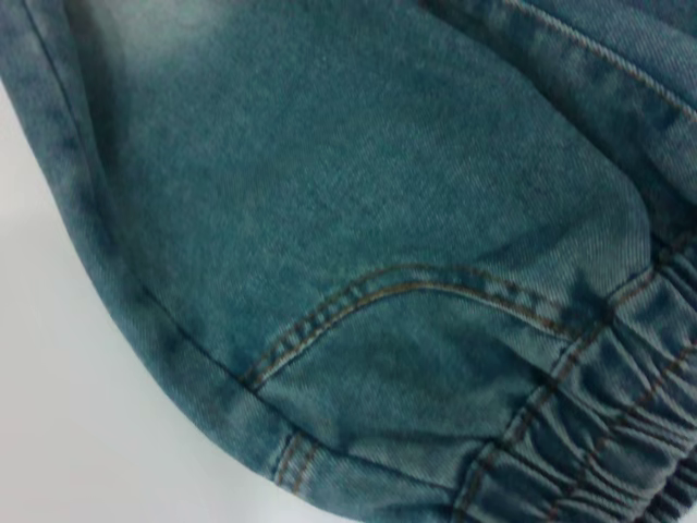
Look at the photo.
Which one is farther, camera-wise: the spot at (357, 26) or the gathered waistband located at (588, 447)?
The farther one is the spot at (357, 26).
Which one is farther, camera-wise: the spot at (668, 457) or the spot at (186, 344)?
The farther one is the spot at (186, 344).
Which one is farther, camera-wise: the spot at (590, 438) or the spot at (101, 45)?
The farther one is the spot at (101, 45).
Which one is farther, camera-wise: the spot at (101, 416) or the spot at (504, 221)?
The farther one is the spot at (101, 416).
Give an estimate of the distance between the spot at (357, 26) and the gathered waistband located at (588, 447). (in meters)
About 0.223 metres apart.
